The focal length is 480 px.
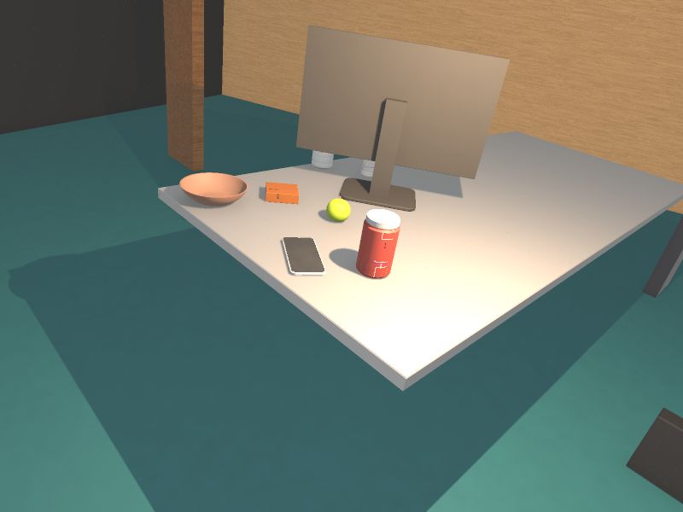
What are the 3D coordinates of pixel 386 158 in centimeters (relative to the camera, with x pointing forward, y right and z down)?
(133.4, 12.5, -27.3)

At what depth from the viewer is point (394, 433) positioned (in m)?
1.465

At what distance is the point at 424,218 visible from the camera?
132.1cm

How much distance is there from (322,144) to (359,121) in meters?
0.124

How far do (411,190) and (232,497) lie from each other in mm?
984

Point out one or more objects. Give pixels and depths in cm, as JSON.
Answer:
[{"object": "bowl", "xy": [213, 188], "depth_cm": 126.5}, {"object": "jar", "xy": [378, 243], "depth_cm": 95.4}, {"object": "phone", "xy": [303, 256], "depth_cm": 102.1}, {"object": "monitor", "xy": [396, 108], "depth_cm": 126.8}]

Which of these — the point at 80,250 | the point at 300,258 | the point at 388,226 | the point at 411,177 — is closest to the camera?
the point at 388,226

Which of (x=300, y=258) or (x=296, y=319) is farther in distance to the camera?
(x=296, y=319)

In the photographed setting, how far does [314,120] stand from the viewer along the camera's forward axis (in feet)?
4.386

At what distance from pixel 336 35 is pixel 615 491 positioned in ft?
4.932

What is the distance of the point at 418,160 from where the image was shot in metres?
1.353

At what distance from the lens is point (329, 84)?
4.221ft

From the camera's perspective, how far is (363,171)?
5.105ft

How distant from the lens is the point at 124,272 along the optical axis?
199.8 cm

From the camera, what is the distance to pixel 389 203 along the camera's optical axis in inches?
53.16

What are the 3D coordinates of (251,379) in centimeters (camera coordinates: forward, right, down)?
(157.4, -29.7, 40.7)

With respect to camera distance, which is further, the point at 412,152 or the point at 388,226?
the point at 412,152

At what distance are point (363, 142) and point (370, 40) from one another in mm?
265
